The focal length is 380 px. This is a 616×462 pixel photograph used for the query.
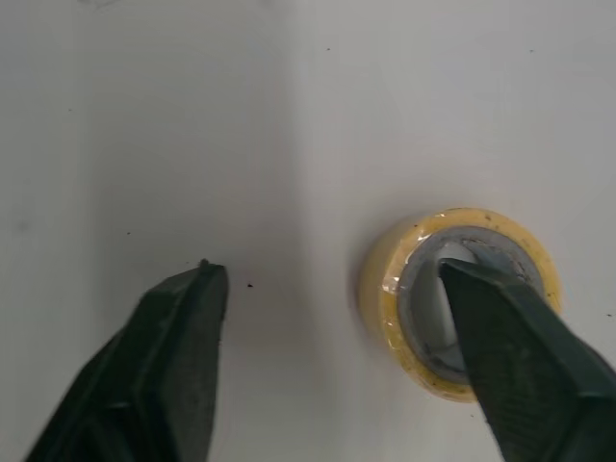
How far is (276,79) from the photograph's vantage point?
0.100 meters

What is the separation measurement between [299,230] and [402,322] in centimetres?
3.5

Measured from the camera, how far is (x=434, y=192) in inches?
4.13

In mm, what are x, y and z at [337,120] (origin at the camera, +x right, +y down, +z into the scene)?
(8, -30, 102)

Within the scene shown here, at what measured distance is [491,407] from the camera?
0.078 m

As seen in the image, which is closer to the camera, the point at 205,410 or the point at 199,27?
the point at 205,410

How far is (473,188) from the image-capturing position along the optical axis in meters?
0.106

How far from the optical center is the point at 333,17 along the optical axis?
0.336ft

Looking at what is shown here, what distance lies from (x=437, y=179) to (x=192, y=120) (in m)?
0.068

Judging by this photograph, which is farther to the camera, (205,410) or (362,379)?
(362,379)

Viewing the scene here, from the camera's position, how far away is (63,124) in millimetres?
91

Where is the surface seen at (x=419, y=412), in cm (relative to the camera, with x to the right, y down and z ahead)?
(3.1, 4.9, 10.3)

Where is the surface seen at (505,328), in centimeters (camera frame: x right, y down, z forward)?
(3.7, 1.8, 7.0)

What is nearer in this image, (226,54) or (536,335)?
(536,335)

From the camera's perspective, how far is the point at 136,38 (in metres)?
0.094

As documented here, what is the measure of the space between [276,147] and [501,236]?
63 millimetres

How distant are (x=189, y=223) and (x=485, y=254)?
8.0 centimetres

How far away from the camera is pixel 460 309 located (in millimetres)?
91

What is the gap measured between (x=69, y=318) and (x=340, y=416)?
7.3cm

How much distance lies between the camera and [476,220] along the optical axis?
0.095 m
